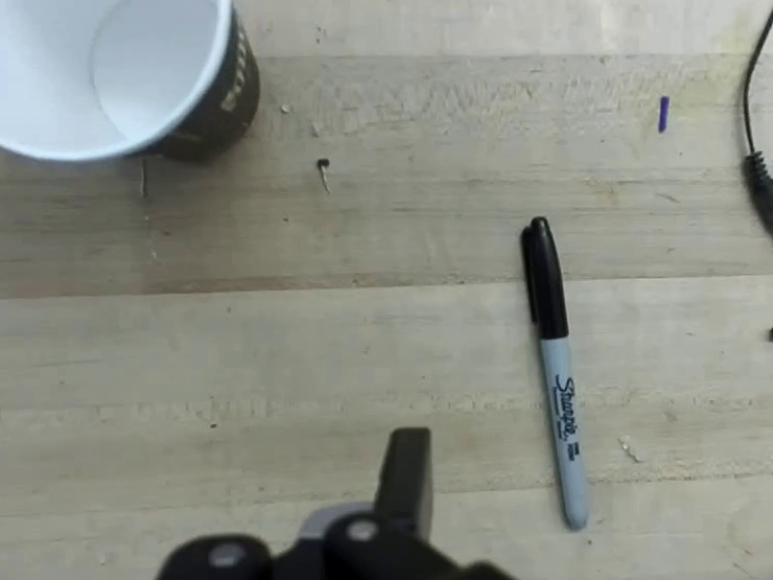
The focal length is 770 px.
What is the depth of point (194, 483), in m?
0.329
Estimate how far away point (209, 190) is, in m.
0.312
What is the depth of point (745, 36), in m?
0.322
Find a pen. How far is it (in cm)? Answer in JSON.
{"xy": [559, 397], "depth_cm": 32.7}
